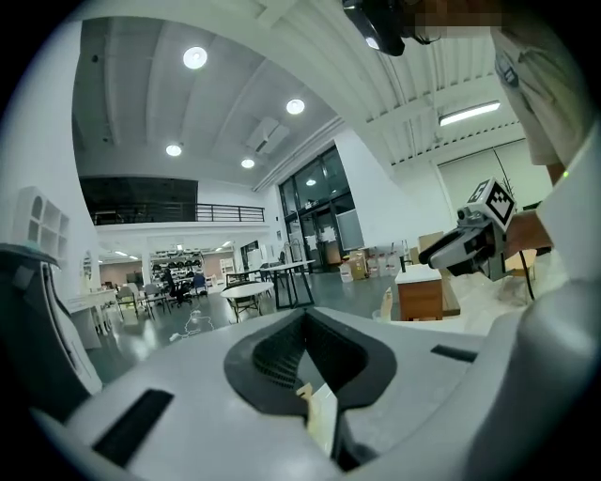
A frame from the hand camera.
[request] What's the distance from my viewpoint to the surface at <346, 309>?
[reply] 191 centimetres.
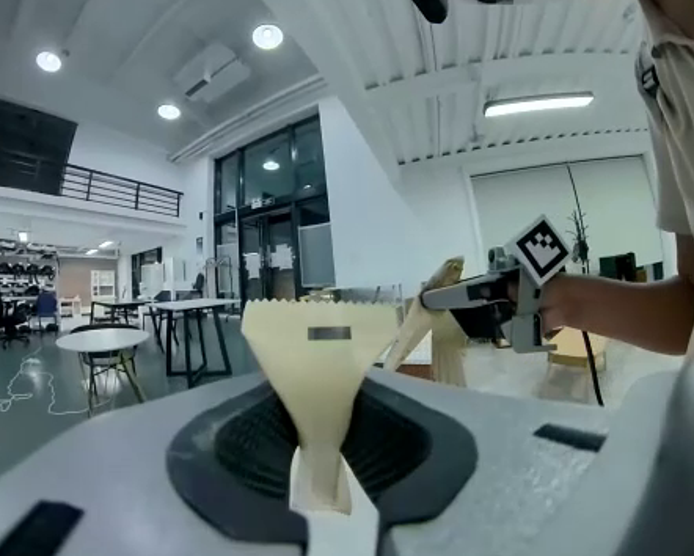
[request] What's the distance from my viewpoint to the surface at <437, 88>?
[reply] 169 centimetres.
